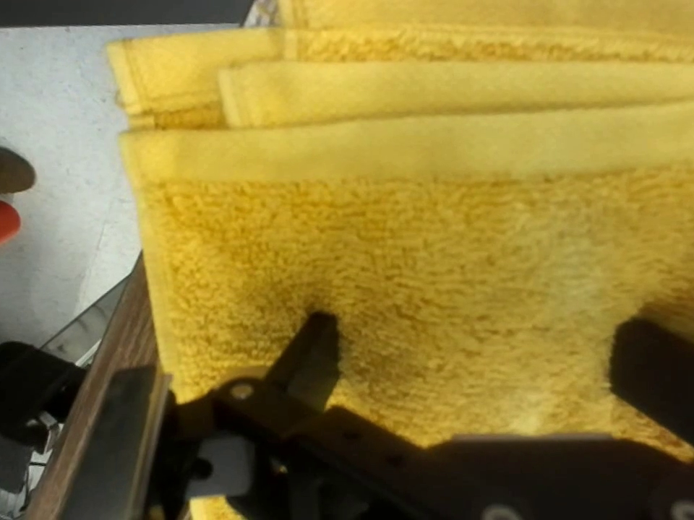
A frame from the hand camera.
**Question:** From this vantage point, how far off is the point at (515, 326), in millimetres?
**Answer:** 134 mm

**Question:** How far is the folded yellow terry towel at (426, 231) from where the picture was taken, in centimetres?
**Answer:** 12.7 cm

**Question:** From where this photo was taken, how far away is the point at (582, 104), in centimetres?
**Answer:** 11.9 cm

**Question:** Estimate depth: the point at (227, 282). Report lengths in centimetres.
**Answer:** 13.6 cm

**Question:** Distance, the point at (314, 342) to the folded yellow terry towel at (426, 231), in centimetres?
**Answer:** 3.8 cm

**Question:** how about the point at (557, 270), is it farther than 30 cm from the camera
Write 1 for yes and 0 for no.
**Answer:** 0

